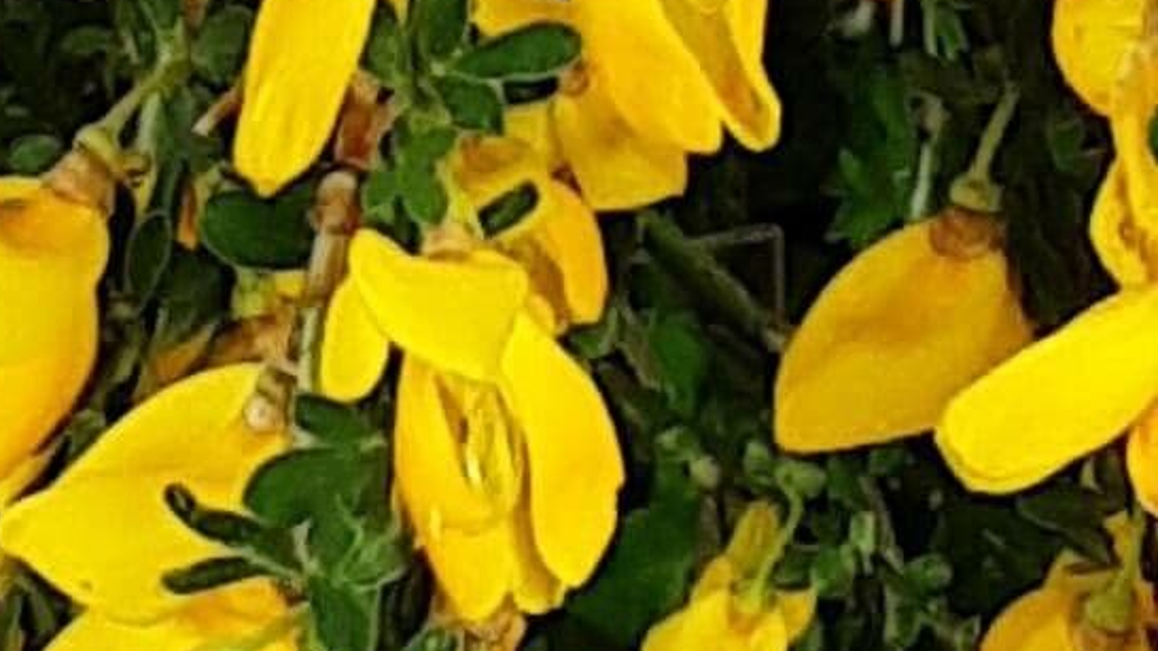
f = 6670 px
Q1. In the real world, how wide is the yellow petal located at (898, 336)? Tell me briefly.
A1. 0.9 centimetres, roughly.

Q2. What's the range from the camera to the yellow petal located at (898, 336)? Tell me briefly.
A2. Estimated at 36.9 centimetres.

